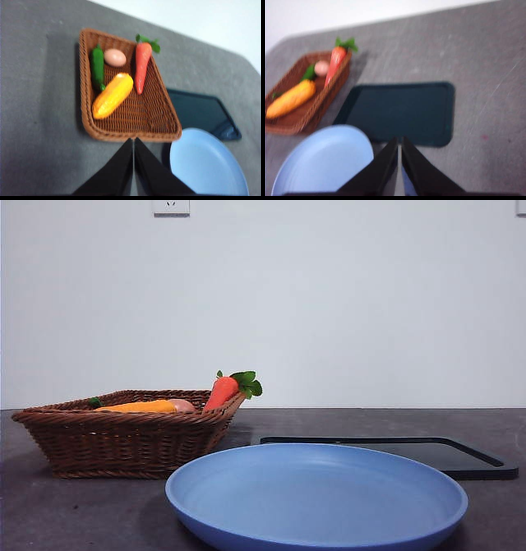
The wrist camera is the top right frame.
The axial distance from the jaws to the carrot at pixel (x=337, y=61) is 0.398 meters.
The straight-line distance between the gripper tips and the black tray at pixel (x=399, y=112) is 0.279 meters.
Lining up the fingers on the blue plate at pixel (x=321, y=160) means moving them 0.159 meters left and 0.185 meters down.
Relative to the end effector, the basket at pixel (x=309, y=119) falls on the left.
